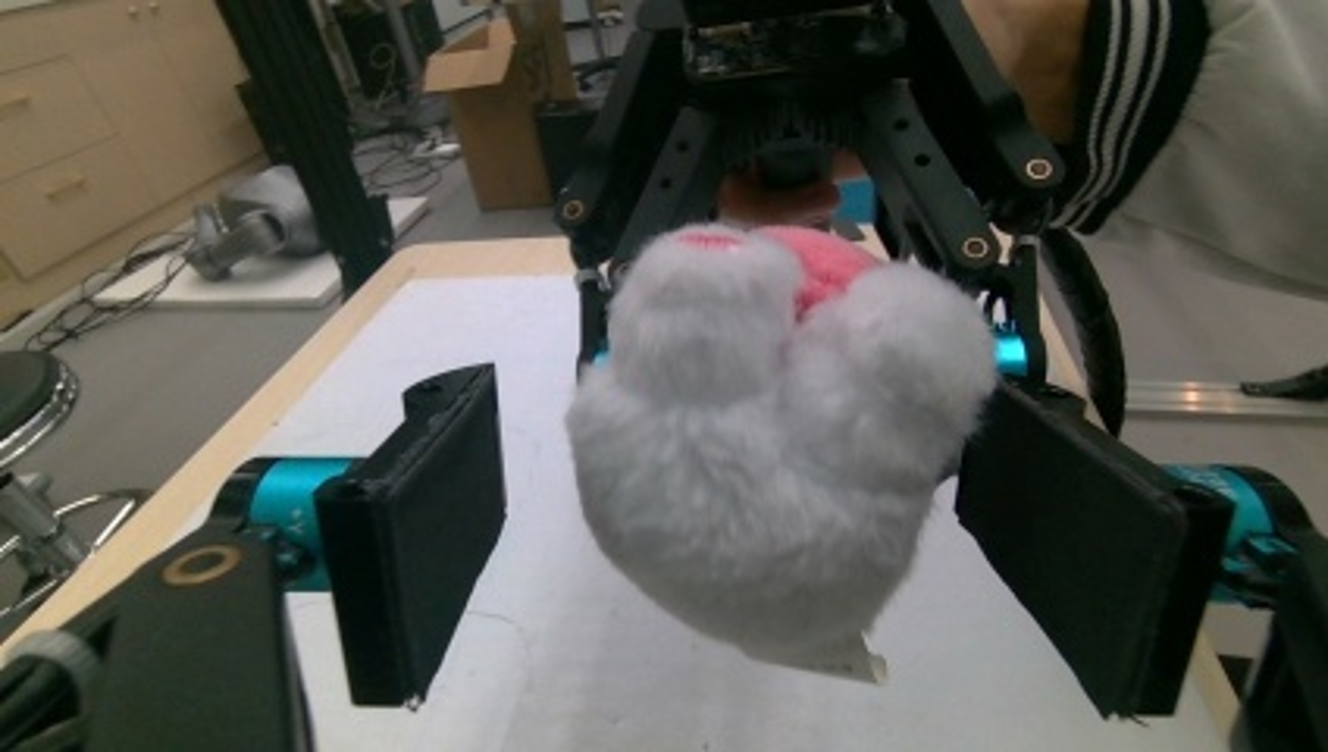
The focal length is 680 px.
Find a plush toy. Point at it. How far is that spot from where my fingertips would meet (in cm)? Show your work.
Where the fingertips would meet: pixel (722, 420), depth ~ 11.4 cm
Plush toy: pixel (772, 418), depth ~ 7.4 cm
Ahead = object depth - fingertip depth = 7.4 - 11.4 = -4.0 cm
Right of the fingertips ~ 0.2 cm
Down from the fingertips ~ -0.3 cm
Distance = sqrt(ahead**2 + right**2 + down**2) = sqrt((-4.0)**2 + 0.2**2 + (-0.3)**2) = 4.0 cm
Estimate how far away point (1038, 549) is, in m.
0.081
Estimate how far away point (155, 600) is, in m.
0.061
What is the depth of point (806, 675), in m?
0.278
